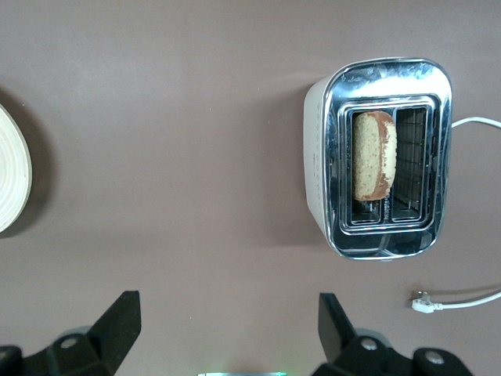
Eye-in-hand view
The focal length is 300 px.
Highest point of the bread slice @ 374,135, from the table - 0.211 meters
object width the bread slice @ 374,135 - 0.050 meters
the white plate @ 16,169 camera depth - 0.520 meters
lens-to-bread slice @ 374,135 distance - 0.341 meters
